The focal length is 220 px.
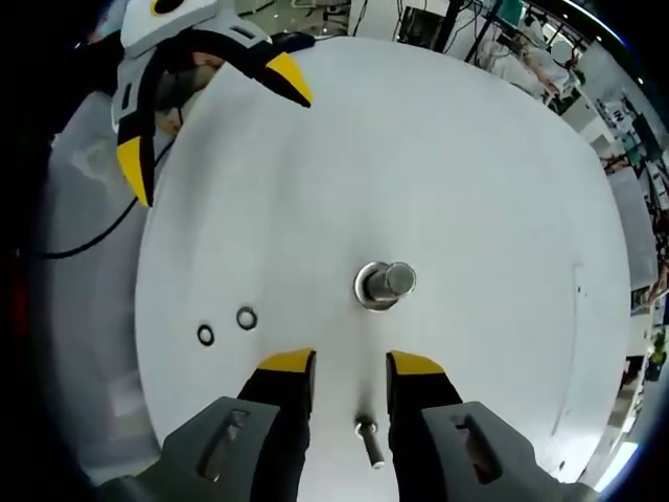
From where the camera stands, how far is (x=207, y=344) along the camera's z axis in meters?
0.154

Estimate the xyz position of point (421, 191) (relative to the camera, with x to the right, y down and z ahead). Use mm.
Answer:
(75, -61, 195)

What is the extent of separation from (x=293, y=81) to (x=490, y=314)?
0.256 meters

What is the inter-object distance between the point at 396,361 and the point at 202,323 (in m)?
0.161

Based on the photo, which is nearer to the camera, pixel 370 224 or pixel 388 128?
pixel 370 224

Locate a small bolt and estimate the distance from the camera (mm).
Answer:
(366, 437), 124 mm

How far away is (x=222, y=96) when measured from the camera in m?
0.216

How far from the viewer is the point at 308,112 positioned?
210mm

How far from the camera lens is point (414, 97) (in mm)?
228

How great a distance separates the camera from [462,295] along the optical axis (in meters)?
0.176

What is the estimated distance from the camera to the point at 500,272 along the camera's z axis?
183 millimetres

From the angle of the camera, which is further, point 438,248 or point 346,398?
point 438,248

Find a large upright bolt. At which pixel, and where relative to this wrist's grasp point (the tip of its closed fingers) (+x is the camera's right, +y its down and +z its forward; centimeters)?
(385,282), offset (1.8, -4.8, -1.1)

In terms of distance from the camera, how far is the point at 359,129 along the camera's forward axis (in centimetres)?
20.7

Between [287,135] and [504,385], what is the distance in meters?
0.350

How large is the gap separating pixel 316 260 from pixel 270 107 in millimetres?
195

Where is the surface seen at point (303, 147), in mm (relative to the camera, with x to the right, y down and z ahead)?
(-39, -107, 198)

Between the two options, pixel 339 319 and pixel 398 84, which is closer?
pixel 339 319

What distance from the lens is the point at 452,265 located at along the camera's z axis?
181mm
